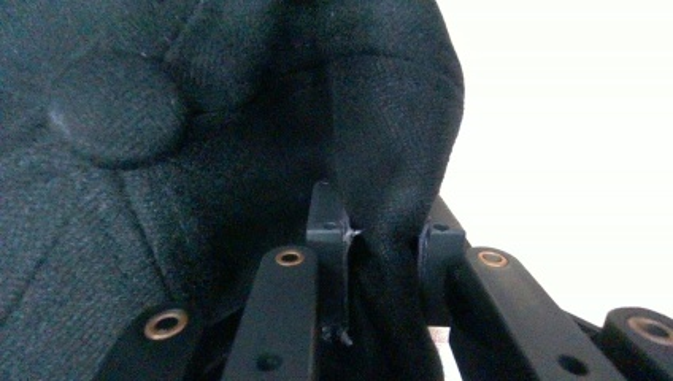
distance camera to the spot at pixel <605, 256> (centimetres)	13.0
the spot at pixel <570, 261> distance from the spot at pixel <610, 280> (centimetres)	1.6
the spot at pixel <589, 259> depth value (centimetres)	13.1
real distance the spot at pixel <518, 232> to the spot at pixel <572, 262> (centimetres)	2.3
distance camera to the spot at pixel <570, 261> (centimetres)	13.1
